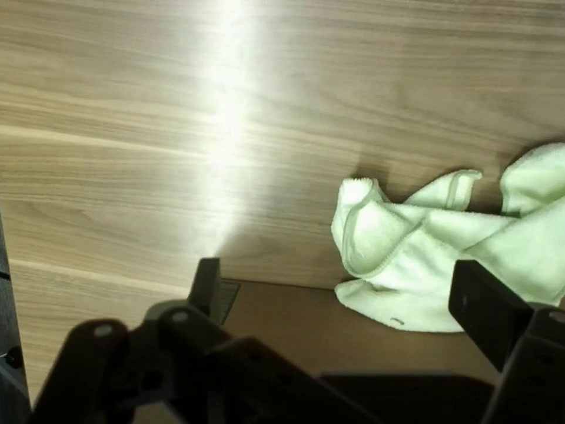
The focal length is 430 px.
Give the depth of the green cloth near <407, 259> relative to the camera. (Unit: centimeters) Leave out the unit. 36.7
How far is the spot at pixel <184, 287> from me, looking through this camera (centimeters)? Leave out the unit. 49.2
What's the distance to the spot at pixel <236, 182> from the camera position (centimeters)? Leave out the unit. 43.9
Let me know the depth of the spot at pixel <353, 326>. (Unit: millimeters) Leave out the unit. 405
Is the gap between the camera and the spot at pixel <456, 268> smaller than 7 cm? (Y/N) N
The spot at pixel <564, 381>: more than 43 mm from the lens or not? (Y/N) Y
